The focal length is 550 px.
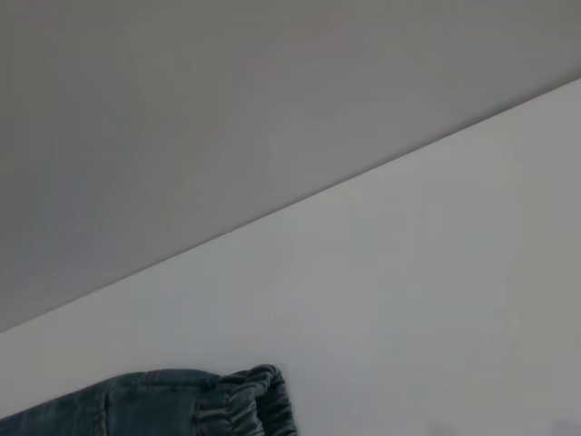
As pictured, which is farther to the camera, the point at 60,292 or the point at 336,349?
the point at 60,292

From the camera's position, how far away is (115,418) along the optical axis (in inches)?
14.00

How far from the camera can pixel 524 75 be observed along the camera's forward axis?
39.2 cm

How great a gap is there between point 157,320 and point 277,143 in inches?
6.32

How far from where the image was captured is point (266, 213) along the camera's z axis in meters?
0.439

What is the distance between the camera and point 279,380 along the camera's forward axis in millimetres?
333

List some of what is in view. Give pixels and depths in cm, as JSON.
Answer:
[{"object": "waistband", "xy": [246, 400], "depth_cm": 30.8}]

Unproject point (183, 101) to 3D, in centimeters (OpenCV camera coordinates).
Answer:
(-6.8, -7.1, 33.2)

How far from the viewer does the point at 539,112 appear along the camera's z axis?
398 mm

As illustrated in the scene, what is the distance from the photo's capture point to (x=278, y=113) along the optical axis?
0.359m

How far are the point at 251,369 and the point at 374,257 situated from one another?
0.110 meters

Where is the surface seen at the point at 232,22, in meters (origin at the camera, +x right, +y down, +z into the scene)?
(-0.035, -0.107, 0.300)

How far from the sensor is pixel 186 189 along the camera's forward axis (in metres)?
0.393

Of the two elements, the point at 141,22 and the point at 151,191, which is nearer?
the point at 141,22

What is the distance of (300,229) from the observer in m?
0.415

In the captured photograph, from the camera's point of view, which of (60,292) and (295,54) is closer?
(295,54)

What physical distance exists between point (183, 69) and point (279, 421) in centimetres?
21.0

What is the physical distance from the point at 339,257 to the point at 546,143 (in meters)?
0.161
